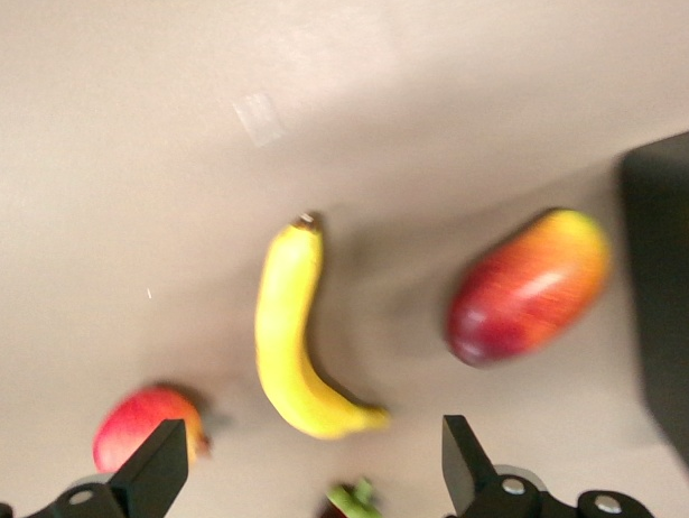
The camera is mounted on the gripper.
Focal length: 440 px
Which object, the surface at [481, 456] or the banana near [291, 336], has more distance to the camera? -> the banana near [291, 336]
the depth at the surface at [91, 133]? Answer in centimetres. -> 28.8 centimetres
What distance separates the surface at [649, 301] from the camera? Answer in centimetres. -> 27.5 centimetres
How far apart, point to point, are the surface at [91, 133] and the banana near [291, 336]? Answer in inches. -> 7.5 inches
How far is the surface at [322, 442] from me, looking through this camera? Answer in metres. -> 0.388 metres
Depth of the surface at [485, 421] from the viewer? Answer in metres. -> 0.366 metres
